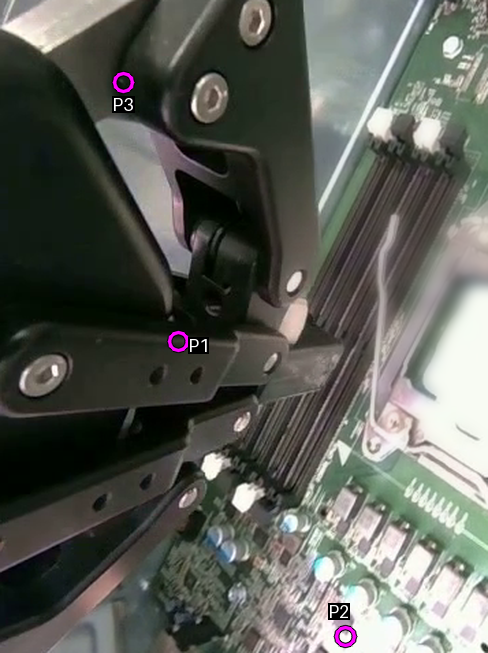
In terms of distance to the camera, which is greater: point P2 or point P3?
The farther one is point P2.

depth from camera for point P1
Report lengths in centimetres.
It's 8.6 cm away.

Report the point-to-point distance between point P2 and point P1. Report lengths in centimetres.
Best guess: 15.5 cm.

